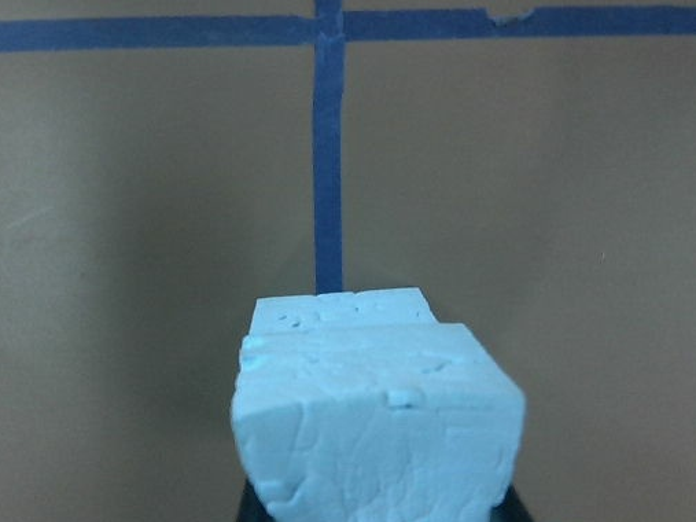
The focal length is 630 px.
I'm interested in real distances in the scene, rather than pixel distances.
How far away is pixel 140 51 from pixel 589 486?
0.787 feet

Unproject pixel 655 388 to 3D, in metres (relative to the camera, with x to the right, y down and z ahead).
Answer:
(0.121, 0.050, 0.255)

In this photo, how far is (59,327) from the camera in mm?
230

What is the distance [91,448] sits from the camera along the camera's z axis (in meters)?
0.242

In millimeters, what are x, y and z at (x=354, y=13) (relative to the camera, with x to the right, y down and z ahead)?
(2, -83, 213)

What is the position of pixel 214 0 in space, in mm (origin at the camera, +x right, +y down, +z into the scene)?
(-44, -86, 209)

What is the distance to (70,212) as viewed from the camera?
22.1 cm

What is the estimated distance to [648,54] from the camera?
0.224 metres

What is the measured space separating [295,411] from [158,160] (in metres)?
0.124

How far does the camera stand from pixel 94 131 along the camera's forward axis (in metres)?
0.215

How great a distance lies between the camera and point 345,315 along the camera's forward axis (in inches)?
8.28

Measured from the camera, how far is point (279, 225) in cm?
22.8

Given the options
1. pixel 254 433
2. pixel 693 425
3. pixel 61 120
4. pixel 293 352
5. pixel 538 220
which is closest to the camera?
pixel 254 433

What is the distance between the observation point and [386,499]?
133 millimetres

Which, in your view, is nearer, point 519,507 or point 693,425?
point 519,507

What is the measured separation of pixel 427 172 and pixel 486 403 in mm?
114

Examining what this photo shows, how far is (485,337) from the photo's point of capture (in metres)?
0.244

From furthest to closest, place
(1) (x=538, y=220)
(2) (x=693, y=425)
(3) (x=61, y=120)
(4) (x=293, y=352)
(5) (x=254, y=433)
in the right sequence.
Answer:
(2) (x=693, y=425)
(1) (x=538, y=220)
(3) (x=61, y=120)
(4) (x=293, y=352)
(5) (x=254, y=433)

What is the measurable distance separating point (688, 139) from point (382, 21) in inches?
4.65

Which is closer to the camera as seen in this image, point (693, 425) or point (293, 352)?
point (293, 352)

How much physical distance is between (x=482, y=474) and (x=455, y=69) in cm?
14.1

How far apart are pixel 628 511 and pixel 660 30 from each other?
0.189m
